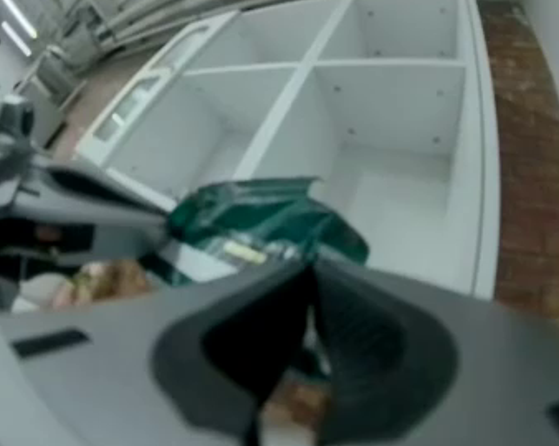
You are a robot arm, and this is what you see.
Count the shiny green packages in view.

Just one.

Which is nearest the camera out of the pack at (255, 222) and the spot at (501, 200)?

The pack at (255, 222)

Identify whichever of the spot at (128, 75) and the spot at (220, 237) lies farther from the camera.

The spot at (128, 75)

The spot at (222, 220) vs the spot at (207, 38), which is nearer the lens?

The spot at (222, 220)

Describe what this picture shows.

A blurry wrist-camera view shows gripper fingers near a shiny green package, with a white unit divided into open compartments behind it and a reddish-brown floor at the side.

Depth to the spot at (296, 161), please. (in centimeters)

41.4 cm

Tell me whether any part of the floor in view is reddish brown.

Yes, there is reddish-brown flooring along the right side.

